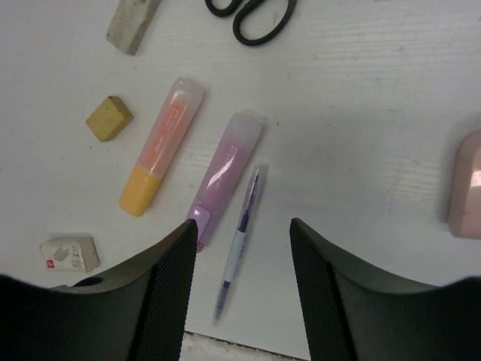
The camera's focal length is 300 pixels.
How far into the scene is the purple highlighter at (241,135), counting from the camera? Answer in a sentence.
That's 0.208 m.

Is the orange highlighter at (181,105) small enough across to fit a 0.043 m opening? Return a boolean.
true

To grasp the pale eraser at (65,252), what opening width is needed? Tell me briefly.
Around 0.033 m across.

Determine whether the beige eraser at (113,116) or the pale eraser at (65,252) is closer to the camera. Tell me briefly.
Looks like the beige eraser.

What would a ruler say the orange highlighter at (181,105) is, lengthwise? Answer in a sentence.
It comes to about 0.116 m.

